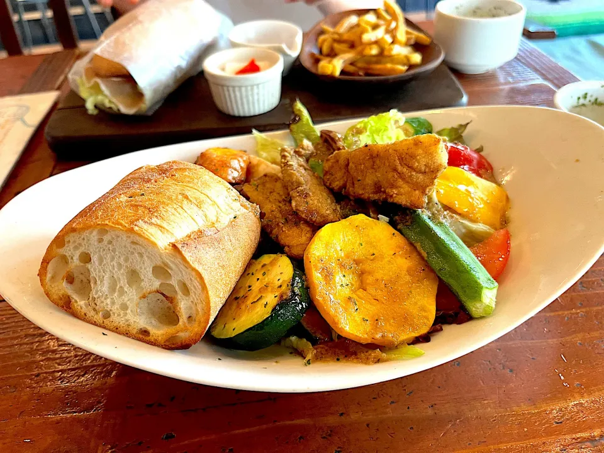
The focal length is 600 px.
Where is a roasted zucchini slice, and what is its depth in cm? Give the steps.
Location: (262, 304)
Endpoints: (226, 346), (294, 268)
Size in pixels = √((294 − 226)² + (346 − 268)²) = 103 px
Actual size ≈ 4.6 cm
Distance from the camera = focal length × actual size / size in pixels = 600 × 4.6 / 103 = 26.8 cm
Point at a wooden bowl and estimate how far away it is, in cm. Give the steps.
Location: (413, 71)
Endpoints: (302, 46), (440, 62)
Size in pixels = √((440 − 302)² + (62 − 46)²) = 139 px
Actual size ≈ 11.5 cm
Distance from the camera = focal length × actual size / size in pixels = 600 × 11.5 / 139 = 49.6 cm
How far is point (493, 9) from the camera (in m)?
0.55
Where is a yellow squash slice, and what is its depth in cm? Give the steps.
Location: (370, 282)
Endpoints: (316, 233), (426, 331)
Size in pixels = √((426 − 316)² + (331 − 233)²) = 147 px
Actual size ≈ 6.8 cm
Distance from the camera = focal length × actual size / size in pixels = 600 × 6.8 / 147 = 27.8 cm
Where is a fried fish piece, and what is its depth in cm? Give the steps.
Location: (389, 170)
Endpoints: (323, 178), (445, 164)
Size in pixels = √((445 − 323)² + (178 − 164)²) = 123 px
Actual size ≈ 6.2 cm
Distance from the camera = focal length × actual size / size in pixels = 600 × 6.2 / 123 = 30.2 cm
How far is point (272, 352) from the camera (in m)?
0.27
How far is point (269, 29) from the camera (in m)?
0.57
